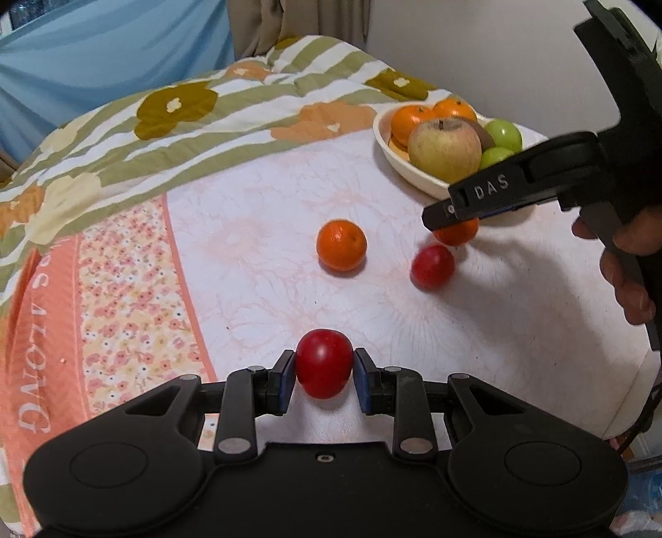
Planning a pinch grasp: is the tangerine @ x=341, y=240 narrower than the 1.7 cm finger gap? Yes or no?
No
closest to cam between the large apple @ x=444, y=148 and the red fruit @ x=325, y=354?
The red fruit
